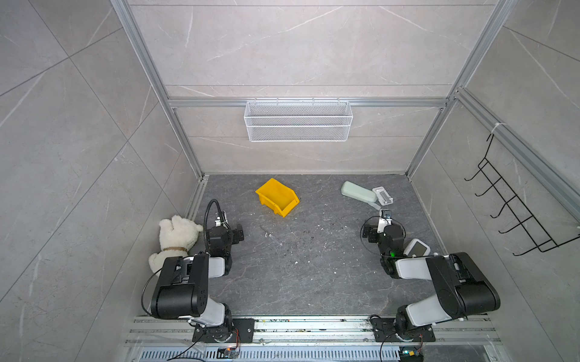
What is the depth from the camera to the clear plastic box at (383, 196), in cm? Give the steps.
Edge pixels: (377, 186), (389, 205)
Actual size ≈ 11.2 cm
Apparent size = sqrt((389 - 377)^2 + (205 - 186)^2) = 22 px
Focal length ≈ 220 px
Distance = focal length * actual size / apparent size = 220 * 11.2 / 22 = 112.0 cm
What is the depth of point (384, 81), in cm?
89.1
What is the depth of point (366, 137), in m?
1.09
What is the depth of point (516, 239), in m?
0.69
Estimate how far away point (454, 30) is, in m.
0.76
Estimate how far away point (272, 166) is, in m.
1.24
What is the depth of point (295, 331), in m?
0.76
